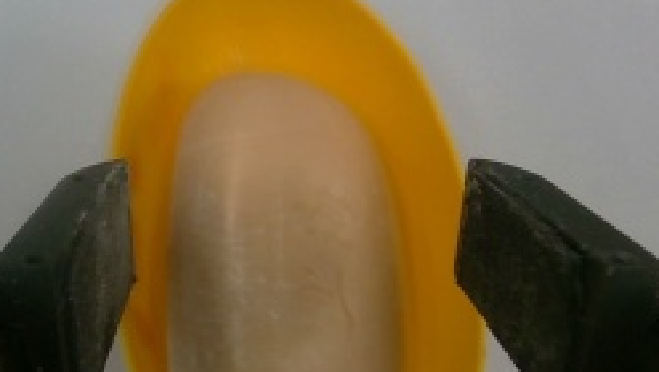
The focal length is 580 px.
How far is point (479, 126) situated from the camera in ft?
0.633

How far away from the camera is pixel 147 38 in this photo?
0.177 meters

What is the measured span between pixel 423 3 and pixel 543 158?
0.065 m

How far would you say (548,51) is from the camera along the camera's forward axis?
0.206 meters

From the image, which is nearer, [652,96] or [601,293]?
[601,293]

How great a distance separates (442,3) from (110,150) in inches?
4.81

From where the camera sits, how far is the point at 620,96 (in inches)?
8.10

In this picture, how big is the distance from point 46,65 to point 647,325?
166 millimetres

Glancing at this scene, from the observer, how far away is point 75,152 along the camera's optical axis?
0.536ft

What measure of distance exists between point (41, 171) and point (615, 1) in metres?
0.203

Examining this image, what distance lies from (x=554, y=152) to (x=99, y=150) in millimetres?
142

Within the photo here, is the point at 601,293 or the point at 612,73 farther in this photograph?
the point at 612,73

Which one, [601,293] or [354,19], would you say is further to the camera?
[354,19]

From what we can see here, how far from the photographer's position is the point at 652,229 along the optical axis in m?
0.194

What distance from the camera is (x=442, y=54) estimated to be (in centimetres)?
19.8

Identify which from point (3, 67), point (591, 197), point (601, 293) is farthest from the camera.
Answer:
point (591, 197)

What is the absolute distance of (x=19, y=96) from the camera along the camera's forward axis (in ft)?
0.539

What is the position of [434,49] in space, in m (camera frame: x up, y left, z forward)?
(0.046, -0.034, 0.198)

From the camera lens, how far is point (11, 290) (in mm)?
60

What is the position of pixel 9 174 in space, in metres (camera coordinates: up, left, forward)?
(0.003, 0.093, 0.158)

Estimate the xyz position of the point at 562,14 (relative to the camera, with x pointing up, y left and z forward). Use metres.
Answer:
(0.060, -0.080, 0.211)

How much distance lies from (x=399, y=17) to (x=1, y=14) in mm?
131

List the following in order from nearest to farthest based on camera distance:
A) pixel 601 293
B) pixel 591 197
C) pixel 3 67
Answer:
pixel 601 293 → pixel 3 67 → pixel 591 197
